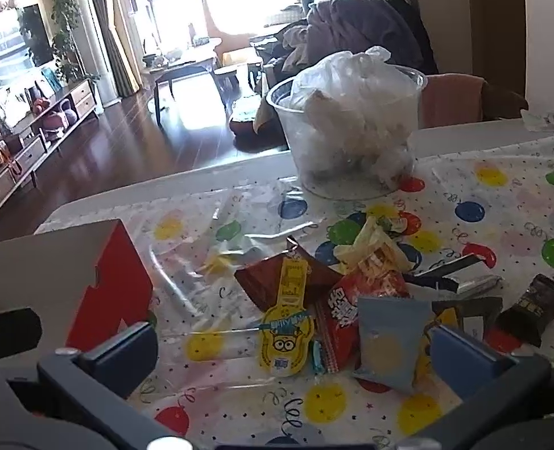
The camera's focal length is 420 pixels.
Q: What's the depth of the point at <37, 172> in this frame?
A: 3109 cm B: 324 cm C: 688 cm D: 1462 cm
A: B
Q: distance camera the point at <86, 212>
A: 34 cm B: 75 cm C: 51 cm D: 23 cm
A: B
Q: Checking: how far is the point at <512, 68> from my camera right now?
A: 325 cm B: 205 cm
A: B
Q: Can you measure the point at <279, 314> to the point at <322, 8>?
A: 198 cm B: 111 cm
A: A
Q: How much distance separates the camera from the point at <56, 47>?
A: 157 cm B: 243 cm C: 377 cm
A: C
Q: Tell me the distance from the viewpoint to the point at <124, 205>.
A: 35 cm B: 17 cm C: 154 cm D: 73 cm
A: D
